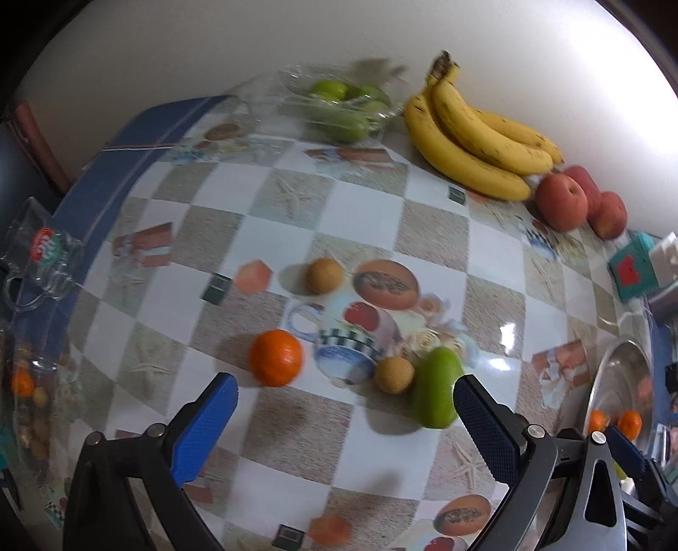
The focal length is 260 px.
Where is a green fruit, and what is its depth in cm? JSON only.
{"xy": [439, 371], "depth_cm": 14.7}
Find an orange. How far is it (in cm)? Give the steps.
Position in the image: (276, 354)
Edges: (276, 329), (276, 386)
Apparent span = 386 - 329 = 57 px
Actual span ≈ 3.5 cm
Distance = focal length × actual span / apparent span = 260 × 3.5 / 57 = 16.0 cm
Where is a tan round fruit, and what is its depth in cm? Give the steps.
Position in the image: (394, 375)
Edges: (374, 375), (413, 375)
Apparent span = 413 - 374 = 39 px
Actual span ≈ 2.5 cm
Distance = focal length × actual span / apparent span = 260 × 2.5 / 39 = 16.7 cm
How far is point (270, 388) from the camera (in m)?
0.167
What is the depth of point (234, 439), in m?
0.151
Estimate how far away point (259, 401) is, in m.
0.163
